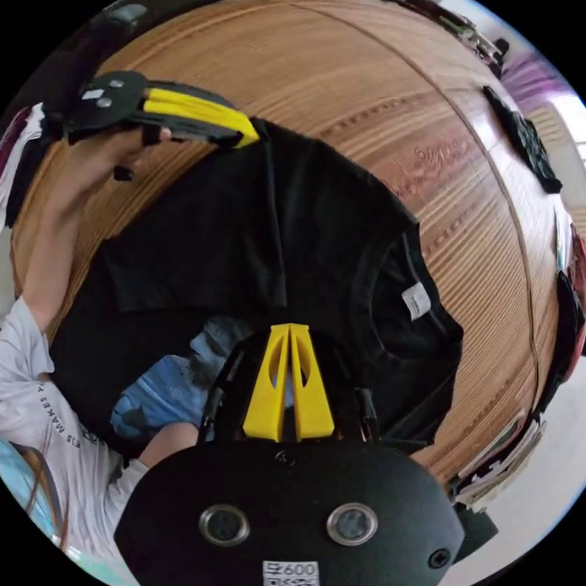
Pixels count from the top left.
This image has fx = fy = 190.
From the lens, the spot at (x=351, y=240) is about 26.9 cm away.
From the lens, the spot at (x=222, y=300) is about 26.7 cm away.
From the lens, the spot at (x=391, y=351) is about 29.5 cm away.
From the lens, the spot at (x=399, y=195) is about 26.9 cm away.
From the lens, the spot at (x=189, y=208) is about 24.5 cm away.
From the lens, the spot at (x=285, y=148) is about 24.4 cm away.
